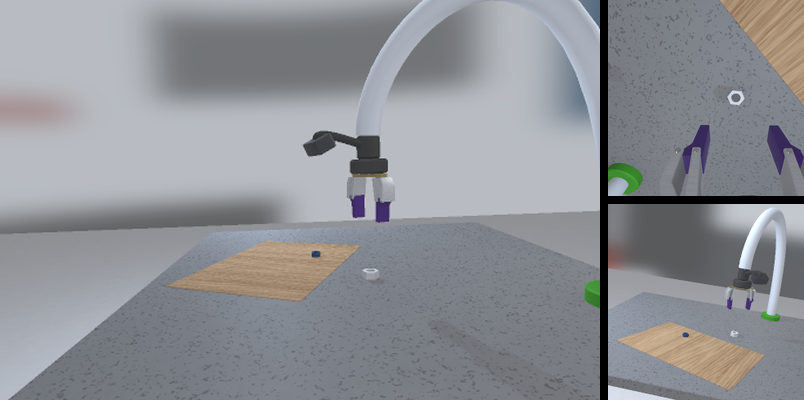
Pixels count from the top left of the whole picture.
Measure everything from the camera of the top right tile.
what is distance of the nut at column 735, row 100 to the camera About 9.2 in
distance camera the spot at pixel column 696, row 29 About 8.2 in
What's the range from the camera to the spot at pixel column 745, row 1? About 7.1 in
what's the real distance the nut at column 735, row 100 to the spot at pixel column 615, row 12 About 8.8 in
